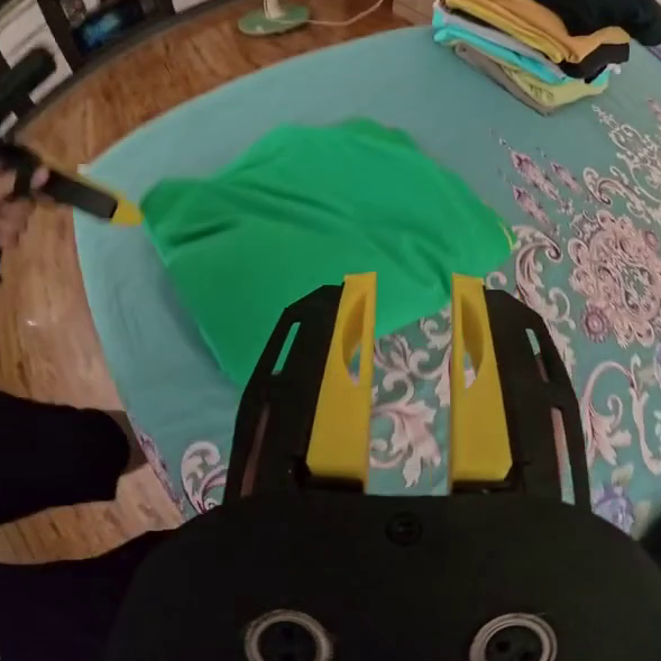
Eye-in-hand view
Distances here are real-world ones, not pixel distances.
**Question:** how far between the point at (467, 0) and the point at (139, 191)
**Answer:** My estimate is 61.2 centimeters.

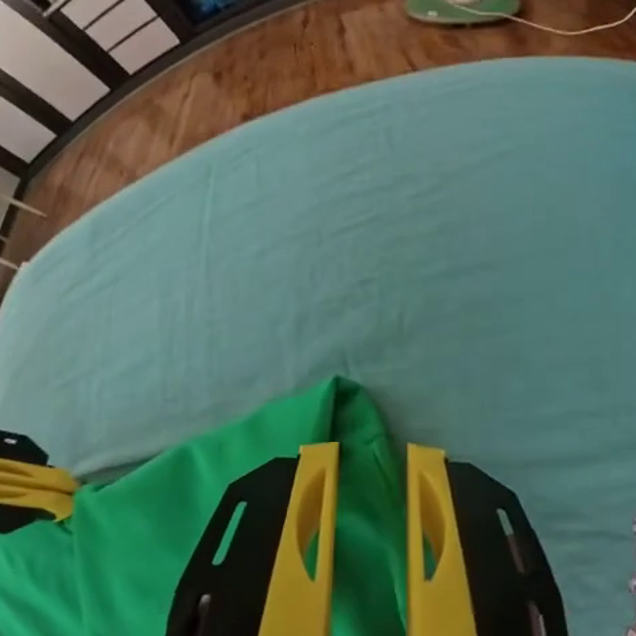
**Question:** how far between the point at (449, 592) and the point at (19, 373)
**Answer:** My estimate is 44.9 centimeters.

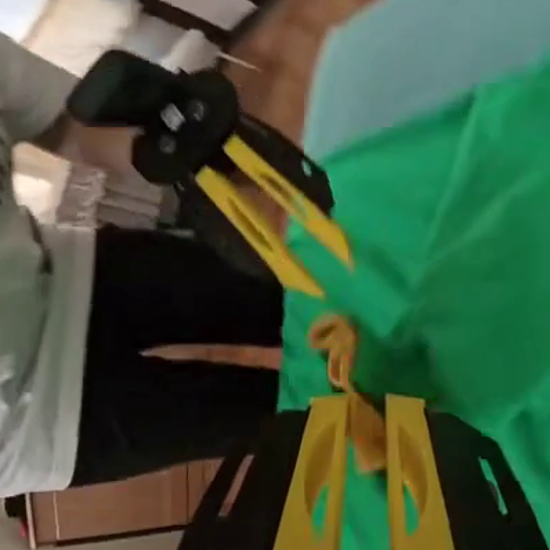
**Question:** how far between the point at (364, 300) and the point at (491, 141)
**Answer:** My estimate is 18.1 centimeters.

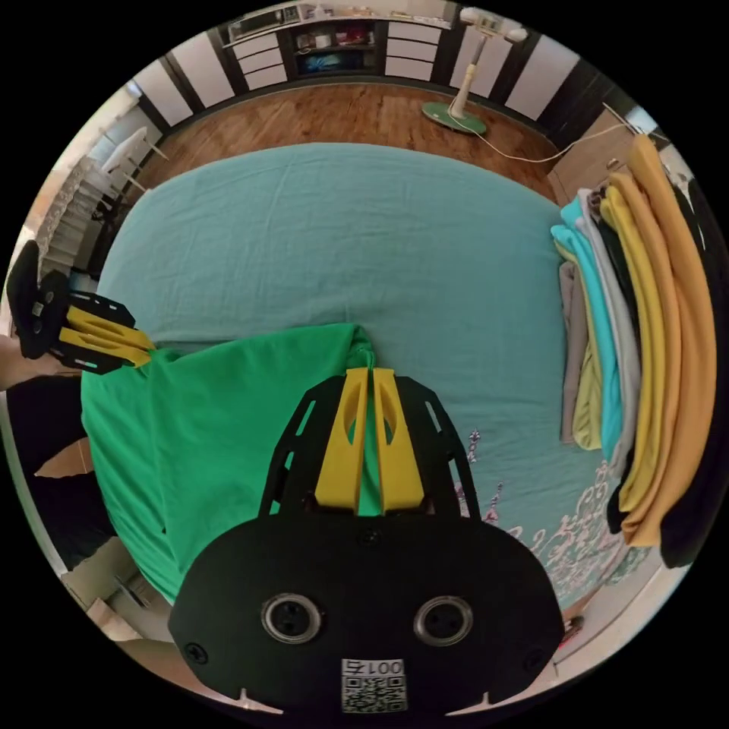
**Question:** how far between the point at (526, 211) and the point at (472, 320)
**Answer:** My estimate is 20.6 centimeters.

